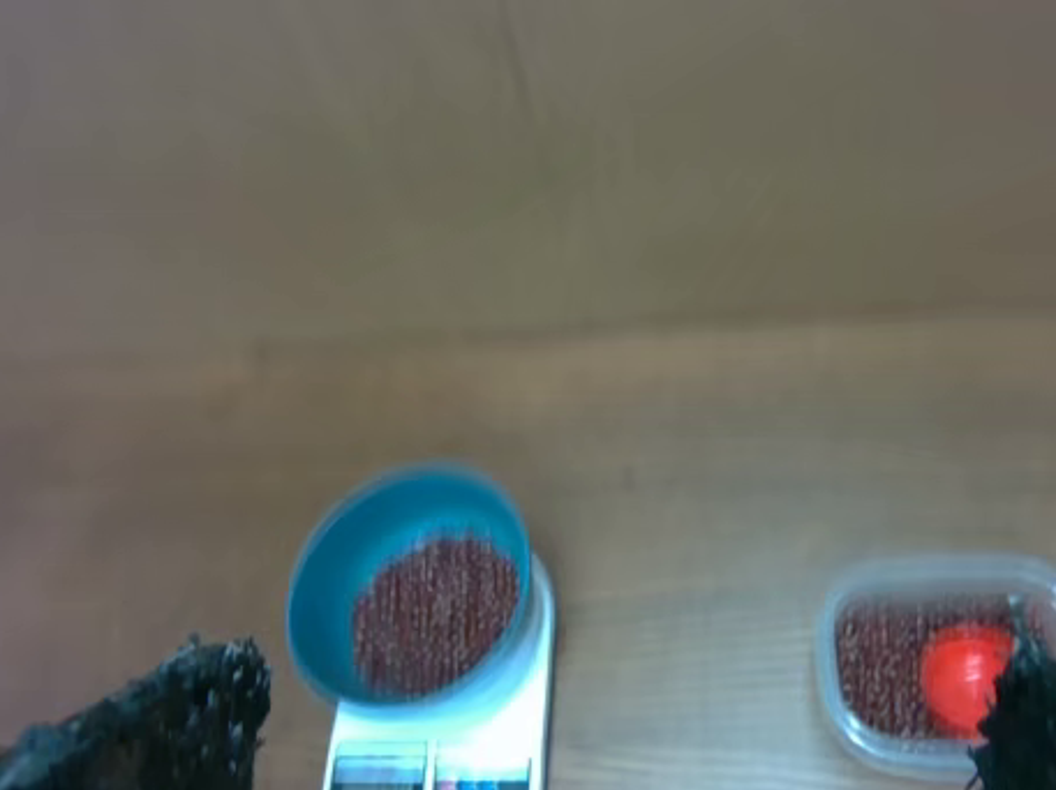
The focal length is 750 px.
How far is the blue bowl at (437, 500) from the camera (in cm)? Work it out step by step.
Physical span: about 16.1 cm
Edges: (292, 585), (530, 585)
Apparent span = 530 - 292 = 238 px
Depth = focal length * physical span / apparent span = 750 * 16.1 / 238 = 50.7 cm
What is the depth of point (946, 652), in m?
0.46
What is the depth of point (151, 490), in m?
0.70
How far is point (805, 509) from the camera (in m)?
0.58
